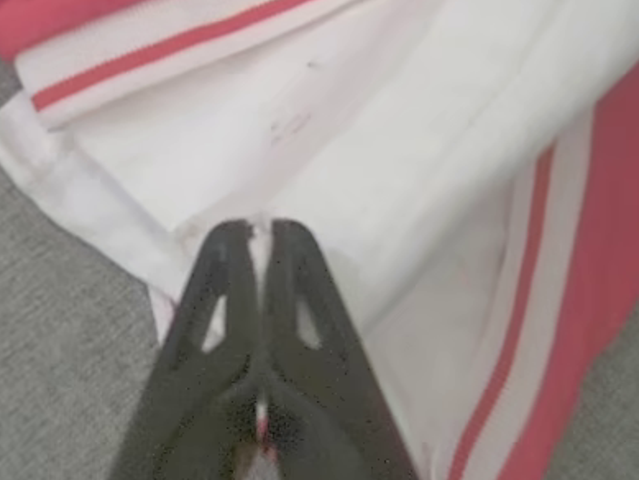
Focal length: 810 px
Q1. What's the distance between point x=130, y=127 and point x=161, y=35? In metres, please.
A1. distance from point x=130, y=127 to point x=161, y=35 is roughly 0.021 m

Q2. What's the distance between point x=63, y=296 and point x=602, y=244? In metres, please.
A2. distance from point x=63, y=296 to point x=602, y=244 is roughly 0.116 m

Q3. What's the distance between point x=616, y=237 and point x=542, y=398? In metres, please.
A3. distance from point x=616, y=237 to point x=542, y=398 is roughly 0.040 m

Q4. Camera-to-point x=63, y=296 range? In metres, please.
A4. The estimated depth of point x=63, y=296 from the camera is 0.167 m.

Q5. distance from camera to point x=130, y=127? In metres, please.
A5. Measured from the camera, point x=130, y=127 is 0.165 m away.

